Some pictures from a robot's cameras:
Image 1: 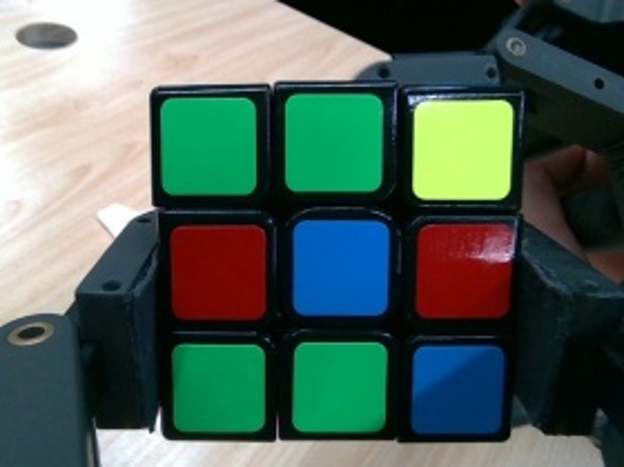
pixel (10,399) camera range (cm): 5.4
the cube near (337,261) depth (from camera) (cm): 7.2
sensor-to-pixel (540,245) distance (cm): 7.5
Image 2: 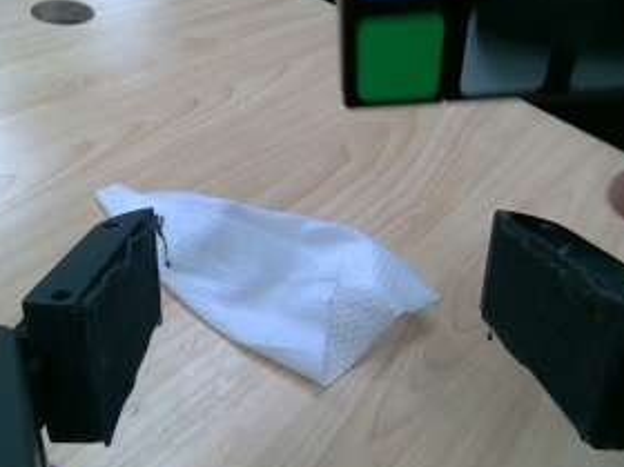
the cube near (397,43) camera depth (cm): 8.2
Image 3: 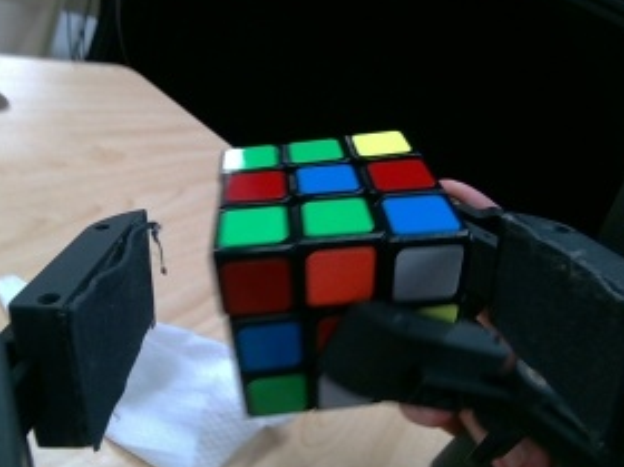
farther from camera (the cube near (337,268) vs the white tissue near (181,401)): white tissue
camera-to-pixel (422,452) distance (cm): 32.9
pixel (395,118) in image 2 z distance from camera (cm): 37.6
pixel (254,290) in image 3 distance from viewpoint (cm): 10.8
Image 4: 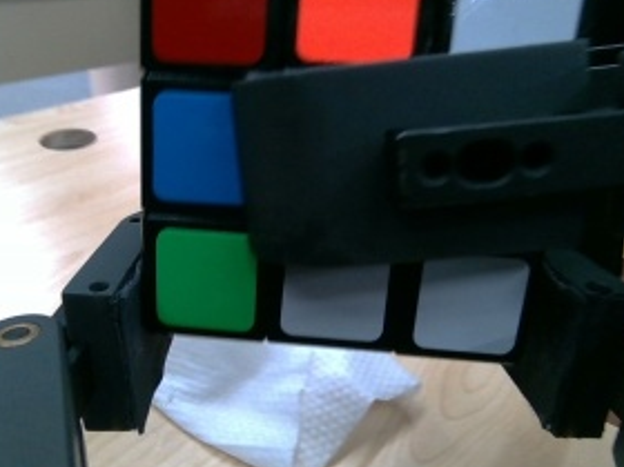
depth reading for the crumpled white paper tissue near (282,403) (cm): 21.9
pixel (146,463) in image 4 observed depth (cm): 19.0
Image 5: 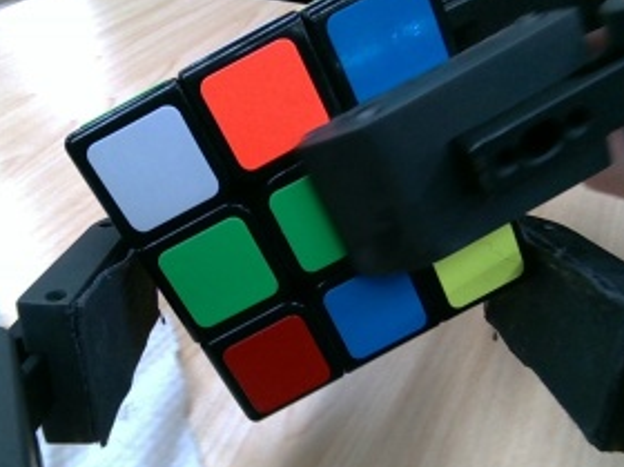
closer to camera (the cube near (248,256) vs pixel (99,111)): cube near (248,256)
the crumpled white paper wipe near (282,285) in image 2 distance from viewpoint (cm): 23.0
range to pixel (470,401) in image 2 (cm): 22.0
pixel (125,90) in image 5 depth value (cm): 33.1
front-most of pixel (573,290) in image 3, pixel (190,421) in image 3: pixel (573,290) in image 3
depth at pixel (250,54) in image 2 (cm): 40.1
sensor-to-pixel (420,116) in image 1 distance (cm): 7.1
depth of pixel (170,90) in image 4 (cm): 6.1
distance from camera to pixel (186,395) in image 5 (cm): 16.6
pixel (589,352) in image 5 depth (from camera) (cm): 7.5
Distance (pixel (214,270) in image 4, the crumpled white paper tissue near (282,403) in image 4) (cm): 16.4
